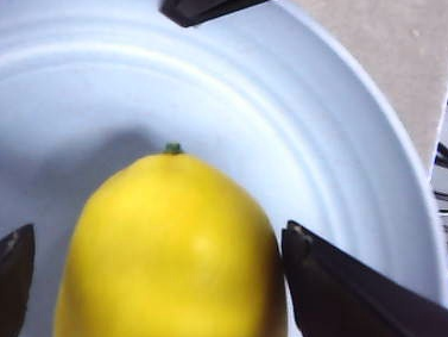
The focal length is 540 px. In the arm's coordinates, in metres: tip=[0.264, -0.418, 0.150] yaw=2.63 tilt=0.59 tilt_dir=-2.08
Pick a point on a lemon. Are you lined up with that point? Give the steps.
Lemon: at (170, 324)
Where the gripper would land: (159, 240)
Error right in the image ≈ 0.002 m
Error up in the image ≈ -0.018 m
Image right, in the arm's axes = (cos(yaw), sin(yaw)) = (cos(2.63), sin(2.63)) = (-0.872, 0.490)
Image up, in the arm's axes = (-sin(yaw), cos(yaw)) = (-0.490, -0.872)
Move = error right · image right + error up · image up = 0.002 · (-0.872, 0.490) + (-0.018) · (-0.490, -0.872) = (0.007, 0.017) m
New position = tip + move = (0.264, -0.418) + (0.007, 0.017) = (0.271, -0.401) m
Length of the move = √(0.007² + 0.017²) = 0.018 m
Lined up (within 0.02 m)? 0.018 < 0.02, so yes
